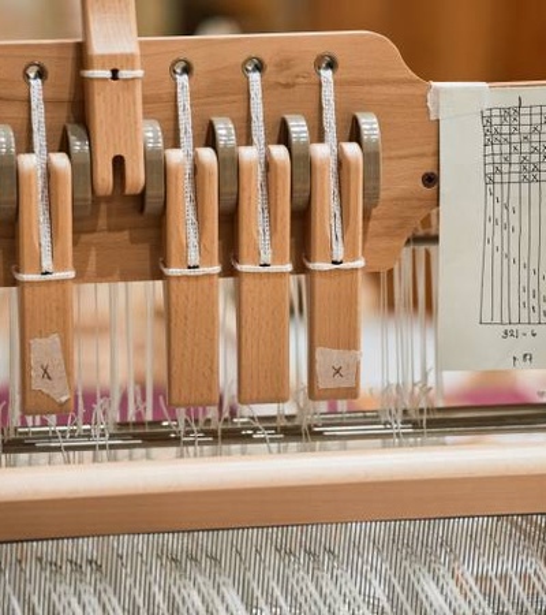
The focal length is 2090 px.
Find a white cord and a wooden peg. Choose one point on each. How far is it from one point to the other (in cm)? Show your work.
White cord: at (333, 161), depth ≈ 89.1 cm
Wooden peg: at (45, 295), depth ≈ 87.6 cm
Difference across the image ≈ 13.4 cm
Depth difference = 89.1 - 87.6 = 1.5 cm
Total distance = sqrt(difference across the image^2 + depth difference^2) = sqrt(13.4^2 + 1.5^2) = 13.5 cm
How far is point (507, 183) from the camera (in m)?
0.92
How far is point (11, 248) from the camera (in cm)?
88.5
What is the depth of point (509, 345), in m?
0.94
